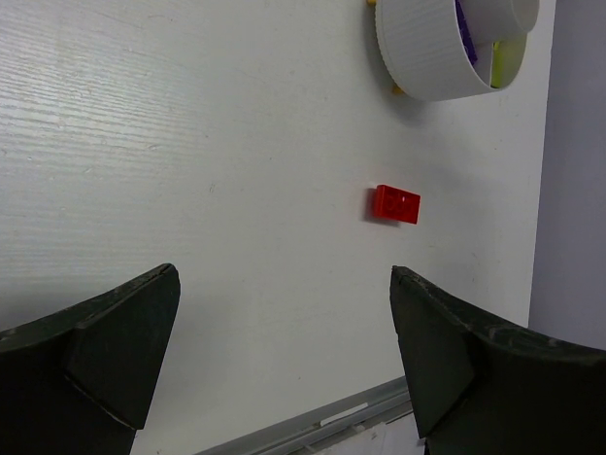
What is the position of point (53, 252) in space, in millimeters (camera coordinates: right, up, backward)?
(-145, -14, -217)

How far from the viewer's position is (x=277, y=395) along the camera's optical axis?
333 mm

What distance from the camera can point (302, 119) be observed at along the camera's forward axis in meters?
0.329

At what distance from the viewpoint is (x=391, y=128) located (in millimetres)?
407

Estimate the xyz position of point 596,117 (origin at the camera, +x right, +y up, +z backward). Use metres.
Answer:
(0.521, 0.195, -0.679)

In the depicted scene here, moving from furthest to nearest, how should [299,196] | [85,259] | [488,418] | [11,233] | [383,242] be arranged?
[383,242] > [299,196] > [85,259] > [11,233] > [488,418]

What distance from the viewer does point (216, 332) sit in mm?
289

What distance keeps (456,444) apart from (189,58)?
266mm

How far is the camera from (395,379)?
0.446 m

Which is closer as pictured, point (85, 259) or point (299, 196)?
point (85, 259)

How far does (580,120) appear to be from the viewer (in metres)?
0.697

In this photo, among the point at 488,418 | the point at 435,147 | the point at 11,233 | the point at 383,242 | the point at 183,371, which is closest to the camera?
the point at 488,418

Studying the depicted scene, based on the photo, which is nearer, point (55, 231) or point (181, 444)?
point (55, 231)

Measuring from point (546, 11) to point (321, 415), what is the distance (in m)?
0.737

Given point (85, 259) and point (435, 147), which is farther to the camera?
point (435, 147)

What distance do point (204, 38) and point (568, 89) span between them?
727 millimetres

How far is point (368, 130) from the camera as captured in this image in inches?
15.08

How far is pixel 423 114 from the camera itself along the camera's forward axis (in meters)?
0.443

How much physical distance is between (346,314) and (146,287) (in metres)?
0.289

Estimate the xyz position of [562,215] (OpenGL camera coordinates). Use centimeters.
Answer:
(48.5, 2.3, -71.3)

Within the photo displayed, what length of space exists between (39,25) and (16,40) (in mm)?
15

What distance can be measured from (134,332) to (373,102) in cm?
34.0

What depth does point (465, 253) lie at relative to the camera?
20.86 inches
